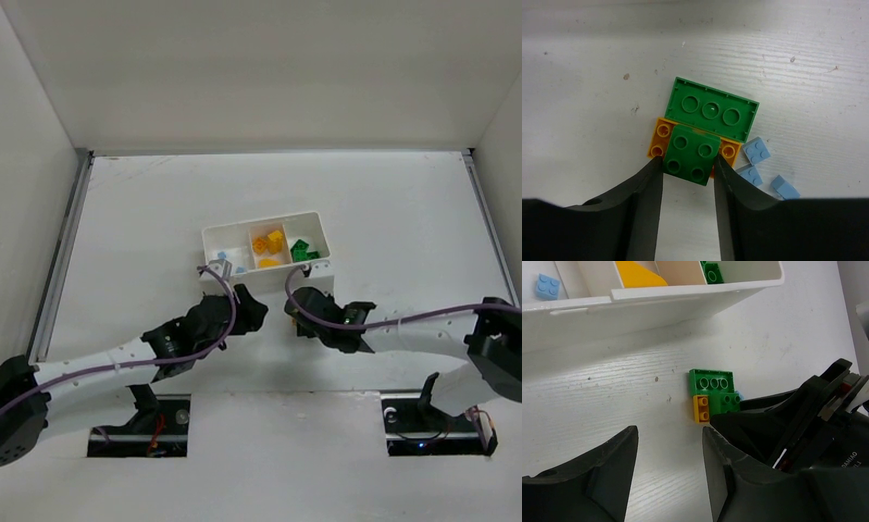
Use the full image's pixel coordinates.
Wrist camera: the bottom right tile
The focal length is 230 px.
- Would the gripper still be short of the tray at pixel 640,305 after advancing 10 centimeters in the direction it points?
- Nope.
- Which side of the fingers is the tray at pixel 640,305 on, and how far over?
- Left by 0.9 inches.
